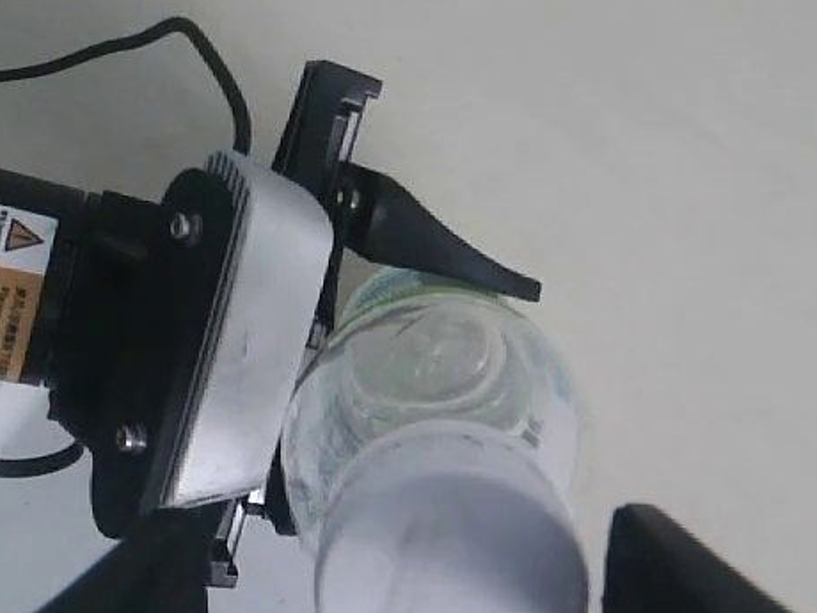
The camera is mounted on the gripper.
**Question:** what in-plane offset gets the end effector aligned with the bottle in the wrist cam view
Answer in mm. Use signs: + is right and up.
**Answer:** +4, +12

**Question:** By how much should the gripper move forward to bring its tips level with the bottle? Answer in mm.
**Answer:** 21

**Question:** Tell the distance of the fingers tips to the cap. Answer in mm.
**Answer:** 6

